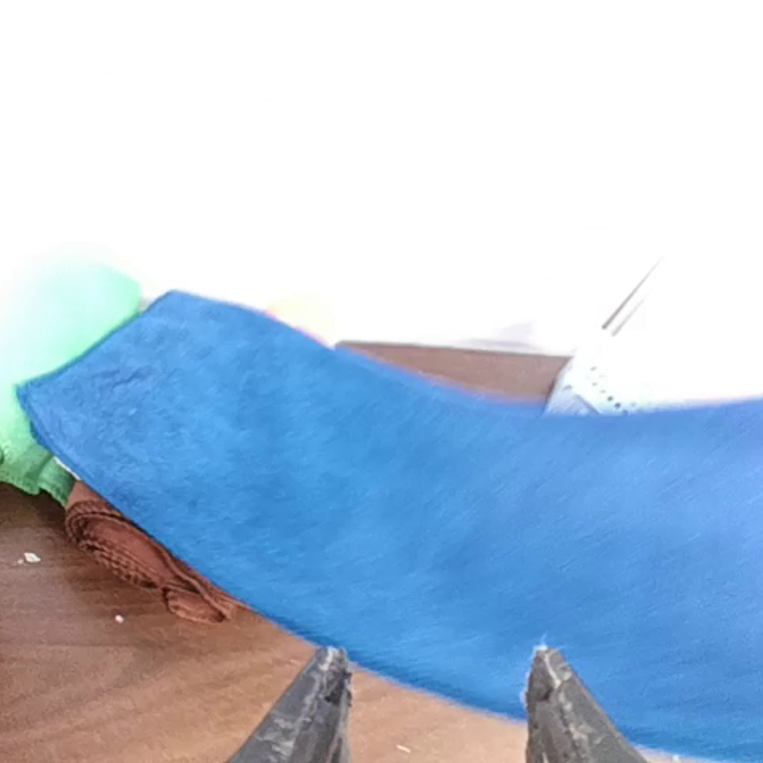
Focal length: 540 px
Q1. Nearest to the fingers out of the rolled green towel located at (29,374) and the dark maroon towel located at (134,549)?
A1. the dark maroon towel

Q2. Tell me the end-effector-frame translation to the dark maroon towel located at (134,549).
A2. left by 13.7 cm; down by 6.3 cm; forward by 10.0 cm

